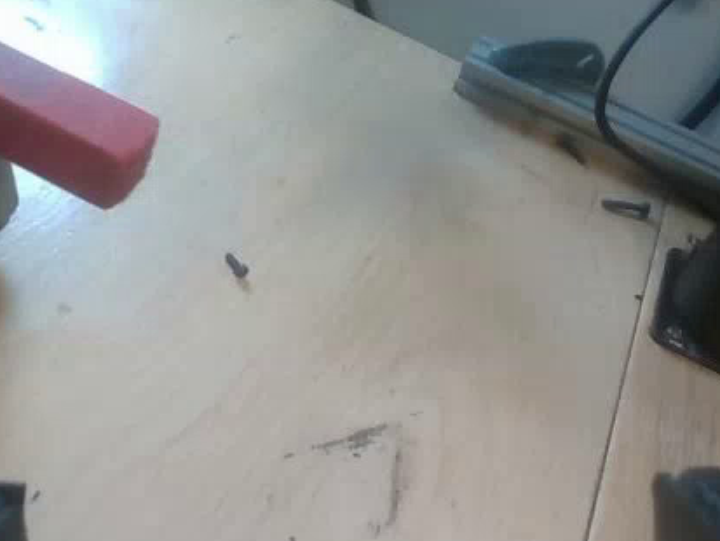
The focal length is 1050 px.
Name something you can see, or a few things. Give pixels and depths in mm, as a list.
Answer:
- pale wooden tabletop (438, 306): 466 mm

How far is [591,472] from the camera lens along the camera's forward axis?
0.42m

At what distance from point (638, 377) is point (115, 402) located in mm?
234

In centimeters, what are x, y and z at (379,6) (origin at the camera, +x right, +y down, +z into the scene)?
(2.4, -33.7, 137.3)

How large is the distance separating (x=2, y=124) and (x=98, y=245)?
185mm

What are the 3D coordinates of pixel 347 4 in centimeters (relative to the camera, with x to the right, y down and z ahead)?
(-1.6, -34.6, 139.6)

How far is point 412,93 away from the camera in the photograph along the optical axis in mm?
595

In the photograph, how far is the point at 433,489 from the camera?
387mm

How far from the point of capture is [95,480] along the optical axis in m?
0.34

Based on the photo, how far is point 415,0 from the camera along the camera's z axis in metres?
1.35

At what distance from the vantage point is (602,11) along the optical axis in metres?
1.23

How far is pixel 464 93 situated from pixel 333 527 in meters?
0.32

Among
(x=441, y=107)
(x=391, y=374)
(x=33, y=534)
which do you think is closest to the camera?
(x=33, y=534)

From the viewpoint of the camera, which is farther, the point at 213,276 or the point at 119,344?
the point at 213,276

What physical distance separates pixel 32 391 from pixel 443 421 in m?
0.16

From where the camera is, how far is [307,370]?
41.1cm

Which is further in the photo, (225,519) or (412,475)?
(412,475)

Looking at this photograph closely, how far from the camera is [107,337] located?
1.277ft
